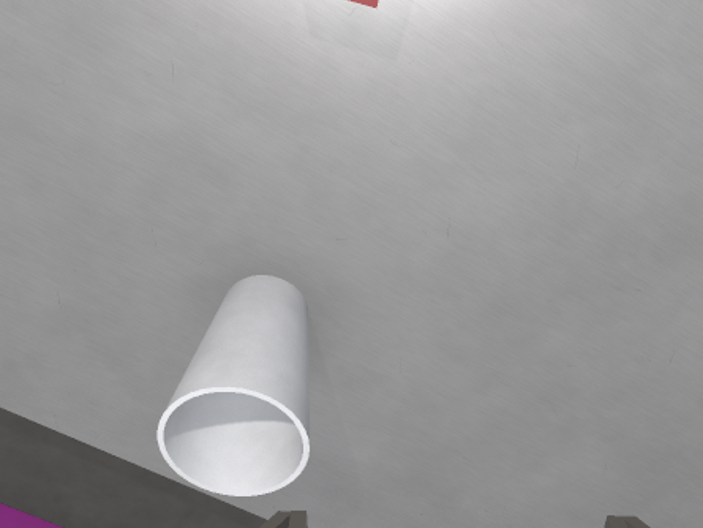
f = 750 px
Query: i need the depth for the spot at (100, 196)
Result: 42.7 cm
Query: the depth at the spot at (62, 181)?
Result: 42.3 cm
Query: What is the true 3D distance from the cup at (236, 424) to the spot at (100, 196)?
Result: 14.9 cm
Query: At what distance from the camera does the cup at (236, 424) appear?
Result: 42.2 cm
